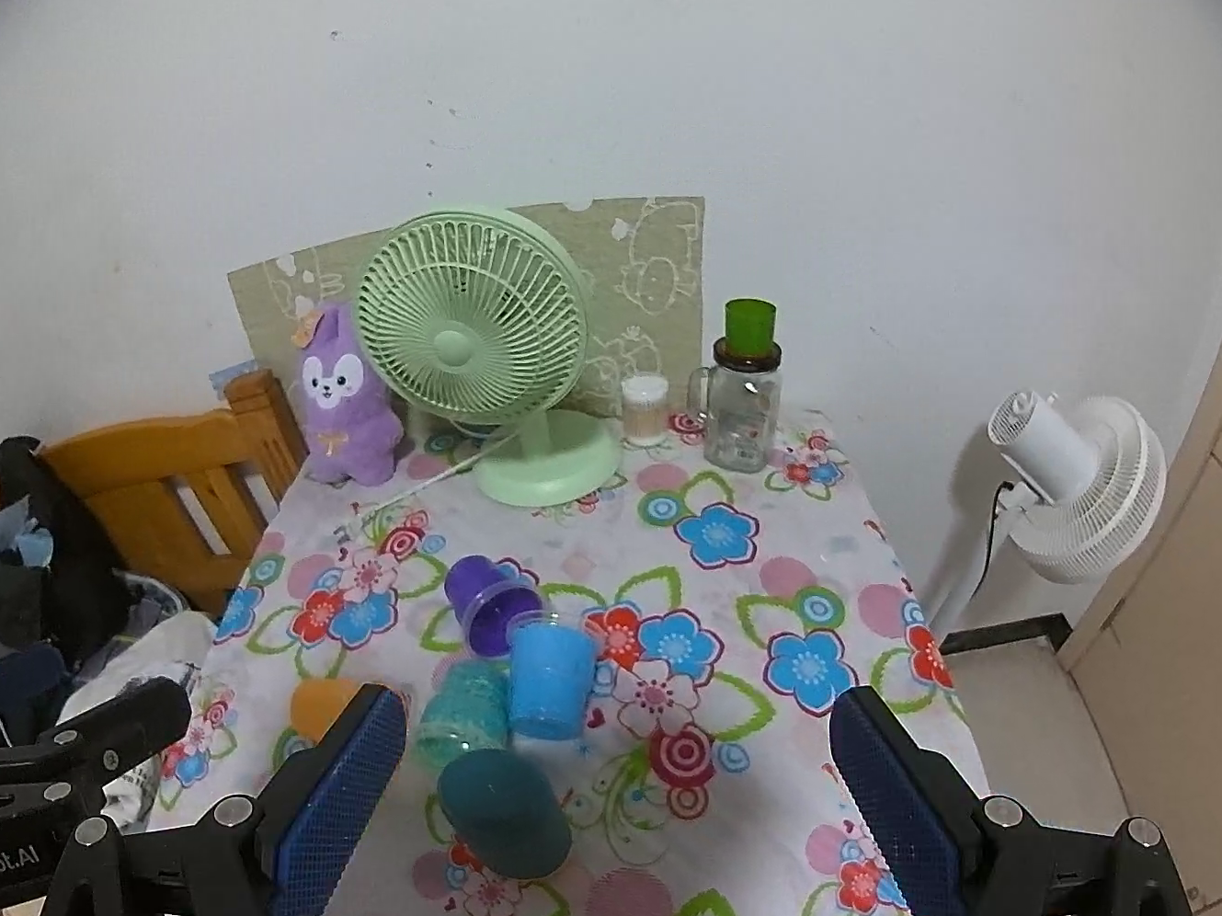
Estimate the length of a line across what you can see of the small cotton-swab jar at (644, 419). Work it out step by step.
Physical size ≈ 8.6 cm
Opposite edges: (644, 374), (644, 445)
Size in the image = 445 - 374 = 71 px
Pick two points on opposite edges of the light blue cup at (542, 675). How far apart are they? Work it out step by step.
Physical size ≈ 6.1 cm
Opposite edges: (510, 675), (593, 675)
Size in the image = 593 - 510 = 83 px
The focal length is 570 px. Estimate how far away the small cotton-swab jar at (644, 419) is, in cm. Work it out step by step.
Distance = focal length · physical size / size in the image = 570 · 8.6 / 71 = 69.0 cm
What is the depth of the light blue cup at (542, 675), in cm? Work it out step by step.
Distance = focal length · physical size / size in the image = 570 · 6.1 / 83 = 41.9 cm
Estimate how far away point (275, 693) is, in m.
0.446
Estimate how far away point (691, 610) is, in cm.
49.8
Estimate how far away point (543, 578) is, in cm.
53.7
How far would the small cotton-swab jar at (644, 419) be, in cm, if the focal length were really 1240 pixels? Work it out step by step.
Distance = focal length · physical size / size in the image = 1240 · 8.6 / 71 = 150.2 cm
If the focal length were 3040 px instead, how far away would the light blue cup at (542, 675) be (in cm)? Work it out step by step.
Distance = focal length · physical size / size in the image = 3040 · 6.1 / 83 = 223.4 cm
